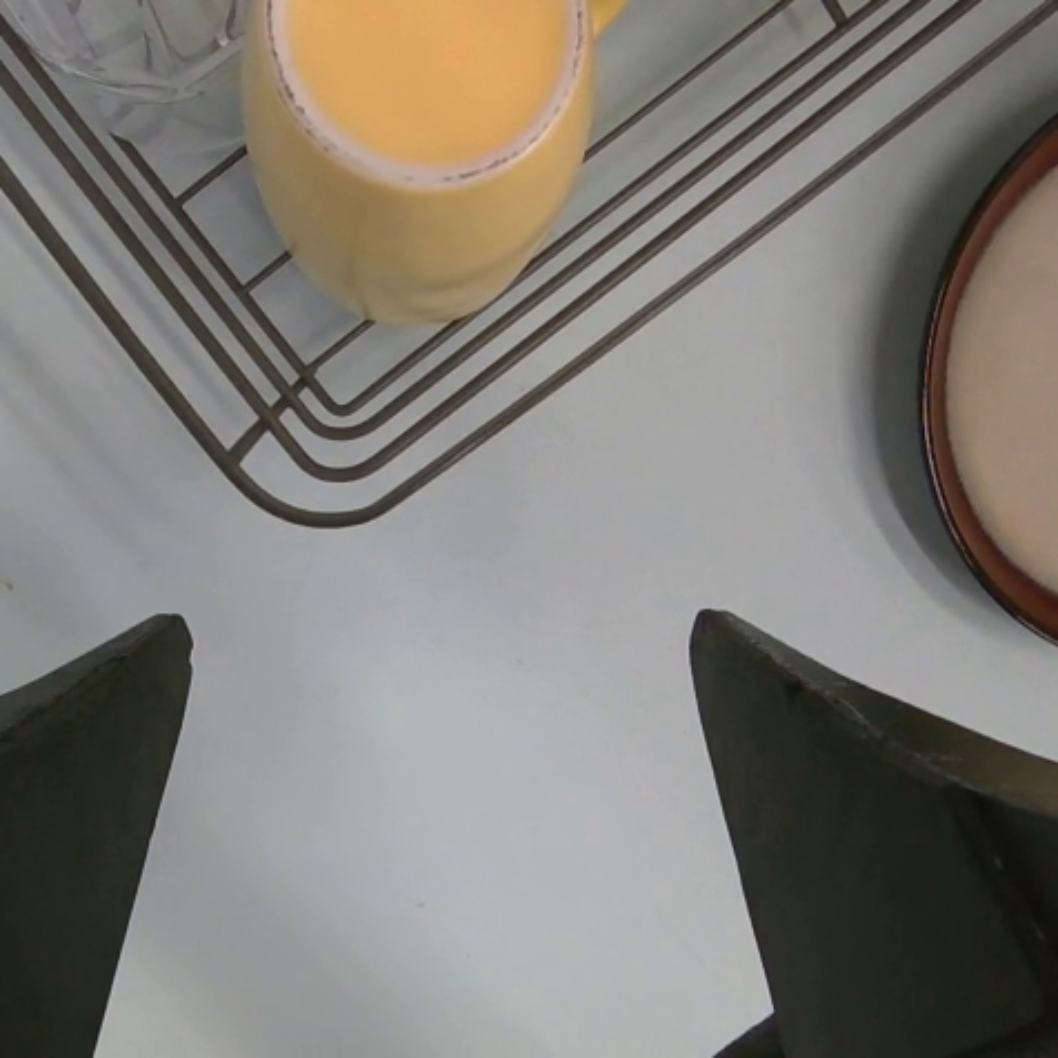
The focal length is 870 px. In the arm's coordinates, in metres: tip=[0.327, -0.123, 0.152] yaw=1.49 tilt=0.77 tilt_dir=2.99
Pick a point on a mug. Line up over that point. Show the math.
Mug: at (472, 241)
Going straight down, the gripper lands at: (414, 531)
Gap right in the picture ≈ 0.007 m
Gap up in the picture ≈ 0.069 m
Picture right, in the arm's axes = (cos(yaw), sin(yaw)) = (cos(1.49), sin(1.49)) = (0.081, 0.997)
Picture up, in the arm's axes = (-sin(yaw), cos(yaw)) = (-0.997, 0.081)
Move = gap right × picture right + gap up × picture up = 0.007 × (0.081, 0.997) + 0.069 × (-0.997, 0.081) = (-0.068, 0.013) m
Goal = tip + move = (0.327, -0.123) + (-0.068, 0.013) = (0.259, -0.110) m
Distance to move = √((-0.068)² + 0.013²) = 0.069 m
Lined up already (within 0.02 m)? 0.069 ≥ 0.02, so no
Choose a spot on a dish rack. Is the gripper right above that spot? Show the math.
Dish rack: at (330, 412)
Going straight down, the gripper lands at: (414, 531)
Gap right in the picture ≈ -0.027 m
Gap up in the picture ≈ 0.039 m
Picture right, in the arm's axes = (cos(yaw), sin(yaw)) = (cos(1.49), sin(1.49)) = (0.081, 0.997)
Picture up, in the arm's axes = (-sin(yaw), cos(yaw)) = (-0.997, 0.081)
Move = gap right × picture right + gap up × picture up = -0.027 × (0.081, 0.997) + 0.039 × (-0.997, 0.081) = (-0.041, -0.024) m
Goal = tip + move = (0.327, -0.123) + (-0.041, -0.024) = (0.286, -0.147) m
Distance to move = √((-0.041)² + (-0.024)²) = 0.048 m
Lined up (within 0.02 m)? 0.048 ≥ 0.02, so no
